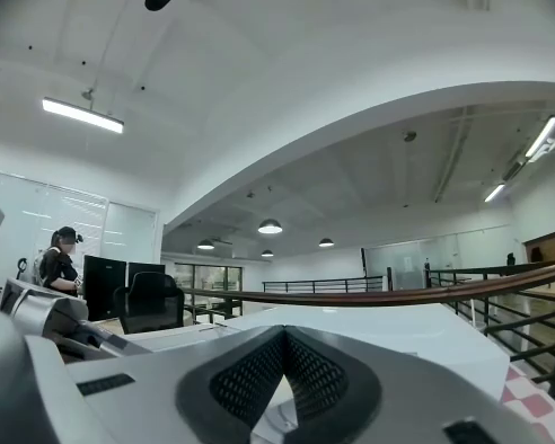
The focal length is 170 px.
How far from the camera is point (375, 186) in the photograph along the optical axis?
13.648ft

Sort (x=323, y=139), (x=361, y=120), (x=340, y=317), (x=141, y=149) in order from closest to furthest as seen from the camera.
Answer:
(x=340, y=317) → (x=361, y=120) → (x=323, y=139) → (x=141, y=149)

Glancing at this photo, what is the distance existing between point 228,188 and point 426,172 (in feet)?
14.823

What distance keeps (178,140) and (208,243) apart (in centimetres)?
327.4

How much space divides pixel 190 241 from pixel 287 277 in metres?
3.810

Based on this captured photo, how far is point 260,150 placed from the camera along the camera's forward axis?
161.4 centimetres

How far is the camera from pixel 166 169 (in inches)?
128.27

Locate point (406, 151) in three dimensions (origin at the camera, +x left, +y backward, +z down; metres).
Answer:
(-2.599, -2.908, -1.534)

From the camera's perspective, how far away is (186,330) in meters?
0.246

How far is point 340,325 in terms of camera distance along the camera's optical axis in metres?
0.254

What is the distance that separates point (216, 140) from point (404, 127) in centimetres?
310.6

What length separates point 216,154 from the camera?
229.5 centimetres

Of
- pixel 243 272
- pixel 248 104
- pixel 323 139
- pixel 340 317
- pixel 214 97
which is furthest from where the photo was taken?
pixel 243 272

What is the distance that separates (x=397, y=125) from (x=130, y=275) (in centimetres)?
410.7

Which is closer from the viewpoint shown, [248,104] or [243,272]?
[248,104]

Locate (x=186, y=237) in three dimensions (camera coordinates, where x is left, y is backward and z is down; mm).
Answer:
(3168, -5591, 467)

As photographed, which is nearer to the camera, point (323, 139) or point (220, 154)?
point (323, 139)

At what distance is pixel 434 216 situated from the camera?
4.170 m

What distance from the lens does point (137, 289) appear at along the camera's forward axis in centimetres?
86.3

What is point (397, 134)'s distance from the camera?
257.7 cm

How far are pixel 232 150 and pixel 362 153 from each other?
257.7 cm

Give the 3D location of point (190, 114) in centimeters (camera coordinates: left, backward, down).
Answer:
(152.8, -265.6, -192.3)

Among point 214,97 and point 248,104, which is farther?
point 214,97
